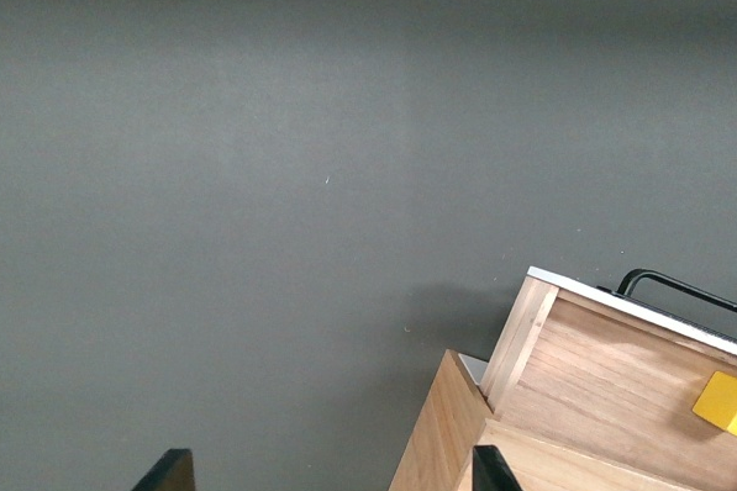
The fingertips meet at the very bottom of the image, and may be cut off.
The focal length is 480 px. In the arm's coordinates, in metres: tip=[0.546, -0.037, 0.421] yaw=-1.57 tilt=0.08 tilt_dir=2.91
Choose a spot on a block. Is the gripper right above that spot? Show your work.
Block: at (727, 400)
Where the gripper would land: (363, 289)
Offset right in the picture ≈ 0.342 m
Offset up in the picture ≈ -0.089 m
Picture right, in the arm's axes = (cos(yaw), sin(yaw)) = (cos(-1.57), sin(-1.57)) = (0.001, -1.000)
Picture up, in the arm's axes = (-sin(yaw), cos(yaw)) = (1.000, 0.001)
Move = offset right × picture right + offset up × picture up = 0.342 × (0.001, -1.000) + (-0.089) × (1.000, 0.001) = (-0.089, -0.342) m
New position = tip + move = (0.546, -0.037) + (-0.089, -0.342) = (0.457, -0.379) m
Distance to move = √((-0.089)² + (-0.342)²) = 0.353 m
Lined up (within 0.02 m)? 0.353 ≥ 0.02, so no
